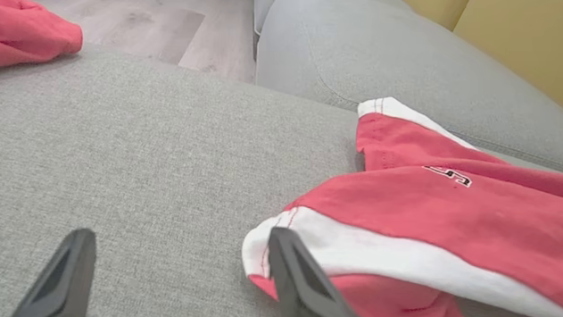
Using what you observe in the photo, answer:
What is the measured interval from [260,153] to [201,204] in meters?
0.081

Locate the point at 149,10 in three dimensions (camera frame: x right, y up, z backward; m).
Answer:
(-0.628, 0.713, -2.083)

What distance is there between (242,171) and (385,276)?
0.113 m

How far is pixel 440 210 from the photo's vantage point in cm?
23.0

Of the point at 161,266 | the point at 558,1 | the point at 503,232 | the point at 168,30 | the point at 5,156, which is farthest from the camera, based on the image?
the point at 168,30

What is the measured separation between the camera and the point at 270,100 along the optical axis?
415 millimetres

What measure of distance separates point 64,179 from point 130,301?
0.278 ft

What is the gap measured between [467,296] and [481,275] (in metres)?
0.011

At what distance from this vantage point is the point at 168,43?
1.733 metres

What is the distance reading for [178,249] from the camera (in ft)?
0.652

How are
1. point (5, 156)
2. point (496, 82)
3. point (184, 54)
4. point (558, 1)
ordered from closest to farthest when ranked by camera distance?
1. point (5, 156)
2. point (496, 82)
3. point (558, 1)
4. point (184, 54)

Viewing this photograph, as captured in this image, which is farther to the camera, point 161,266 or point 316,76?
point 316,76

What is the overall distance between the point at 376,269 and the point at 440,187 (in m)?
0.067

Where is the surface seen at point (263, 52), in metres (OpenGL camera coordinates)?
(-0.057, 0.307, -1.329)

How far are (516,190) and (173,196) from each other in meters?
0.189

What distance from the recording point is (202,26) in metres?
2.108

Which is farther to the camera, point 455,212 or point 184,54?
point 184,54

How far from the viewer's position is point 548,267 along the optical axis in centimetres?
22.9

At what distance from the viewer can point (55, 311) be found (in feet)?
0.229

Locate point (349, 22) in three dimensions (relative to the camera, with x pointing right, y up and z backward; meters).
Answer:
(0.136, 0.285, -1.014)

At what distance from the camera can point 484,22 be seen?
1508 millimetres

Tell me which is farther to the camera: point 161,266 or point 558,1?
point 558,1

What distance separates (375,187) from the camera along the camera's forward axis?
230 millimetres
